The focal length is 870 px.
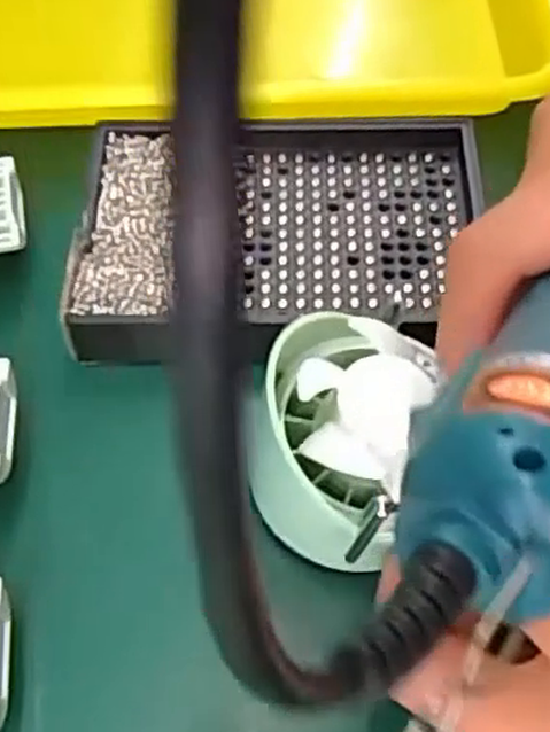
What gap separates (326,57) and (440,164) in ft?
0.48

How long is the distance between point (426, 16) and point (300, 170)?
0.16 meters

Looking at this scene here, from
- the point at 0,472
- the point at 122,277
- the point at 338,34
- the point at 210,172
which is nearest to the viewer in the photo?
the point at 0,472

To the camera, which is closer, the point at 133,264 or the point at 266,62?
the point at 133,264

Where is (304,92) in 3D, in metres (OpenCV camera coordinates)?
(0.015, -0.137, 0.445)

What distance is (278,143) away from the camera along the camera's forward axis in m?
0.32

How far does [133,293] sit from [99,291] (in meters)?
0.01

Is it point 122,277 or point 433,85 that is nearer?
point 122,277

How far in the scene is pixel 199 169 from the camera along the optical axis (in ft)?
1.03

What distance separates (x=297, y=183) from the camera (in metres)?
0.32

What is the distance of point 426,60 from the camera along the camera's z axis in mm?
435

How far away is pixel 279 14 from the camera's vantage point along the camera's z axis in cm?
43.0

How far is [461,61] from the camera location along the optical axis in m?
0.43

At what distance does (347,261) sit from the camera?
298mm

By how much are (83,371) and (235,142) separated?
4.06 inches

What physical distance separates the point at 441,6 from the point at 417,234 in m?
0.18

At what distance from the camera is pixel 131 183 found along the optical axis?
0.31 m

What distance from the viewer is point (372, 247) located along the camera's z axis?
11.85 inches

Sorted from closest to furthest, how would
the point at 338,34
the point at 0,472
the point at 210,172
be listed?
the point at 0,472 < the point at 210,172 < the point at 338,34

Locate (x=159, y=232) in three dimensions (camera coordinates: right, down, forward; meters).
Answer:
(-0.039, -0.045, 0.293)

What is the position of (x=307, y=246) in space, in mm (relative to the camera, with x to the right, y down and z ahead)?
(11, -41, 301)
